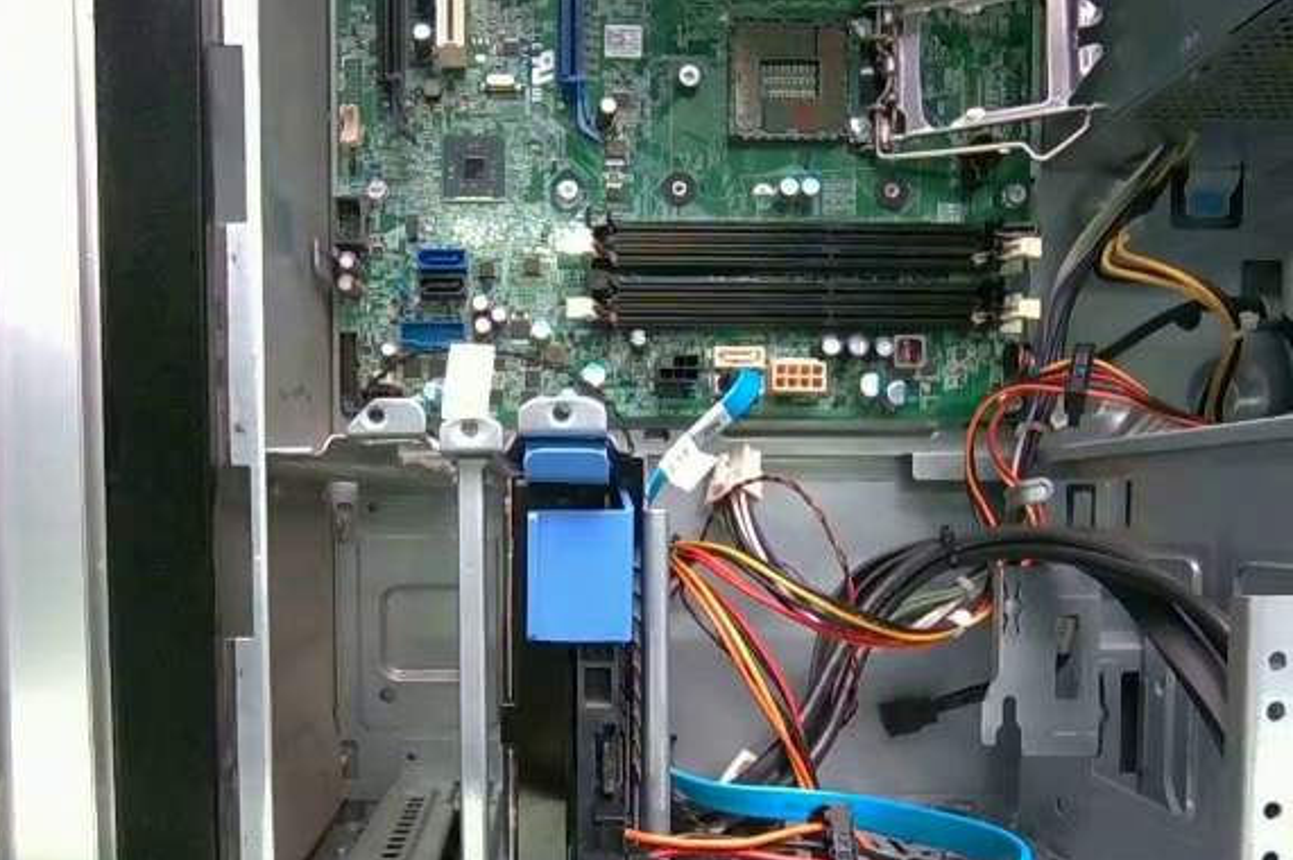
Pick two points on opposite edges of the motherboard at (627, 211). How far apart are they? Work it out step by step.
Physical span ~ 24.5 cm
Endpoints: (336, 211), (1031, 211)
Span in the image = 1031 - 336 = 695 px
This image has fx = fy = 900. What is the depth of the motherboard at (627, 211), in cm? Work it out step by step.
Depth = focal length * physical span / span in the image = 900 * 24.5 / 695 = 31.7 cm
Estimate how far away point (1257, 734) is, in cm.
17.8
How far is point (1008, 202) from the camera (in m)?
0.32
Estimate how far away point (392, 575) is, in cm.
33.4
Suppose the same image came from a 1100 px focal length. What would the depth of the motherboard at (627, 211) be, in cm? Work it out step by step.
Depth = focal length * physical span / span in the image = 1100 * 24.5 / 695 = 38.8 cm
